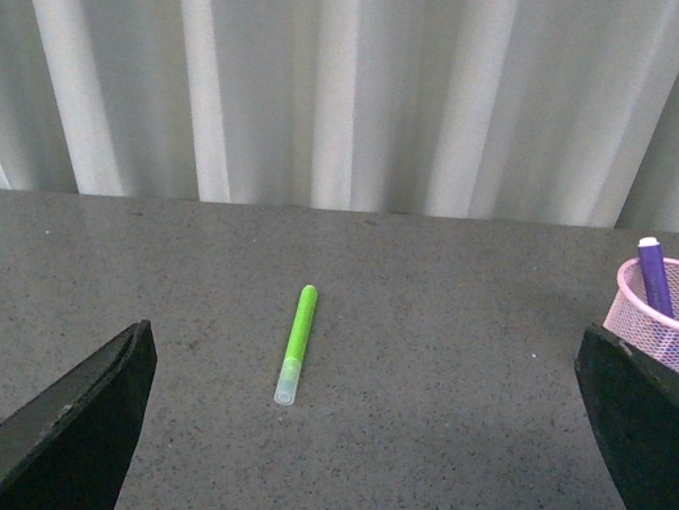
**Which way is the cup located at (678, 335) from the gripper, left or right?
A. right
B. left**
A

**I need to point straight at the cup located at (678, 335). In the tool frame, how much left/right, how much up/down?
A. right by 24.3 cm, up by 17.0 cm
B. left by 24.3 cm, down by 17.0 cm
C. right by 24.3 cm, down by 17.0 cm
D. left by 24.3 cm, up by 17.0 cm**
C

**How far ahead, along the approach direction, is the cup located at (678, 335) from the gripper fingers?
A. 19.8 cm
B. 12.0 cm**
A

